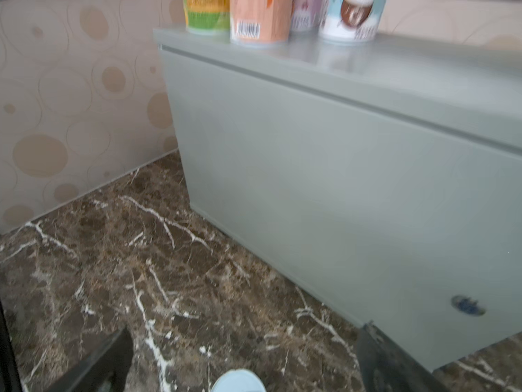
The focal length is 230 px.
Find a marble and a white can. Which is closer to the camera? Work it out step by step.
Marble: at (122, 260), depth: about 48.4 cm
White can: at (350, 20), depth: about 27.1 cm
Depths: 27.1 < 48.4
Closer to the camera: white can
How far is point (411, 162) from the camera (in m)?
0.214
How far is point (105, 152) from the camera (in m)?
0.668
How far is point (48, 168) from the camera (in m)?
0.588
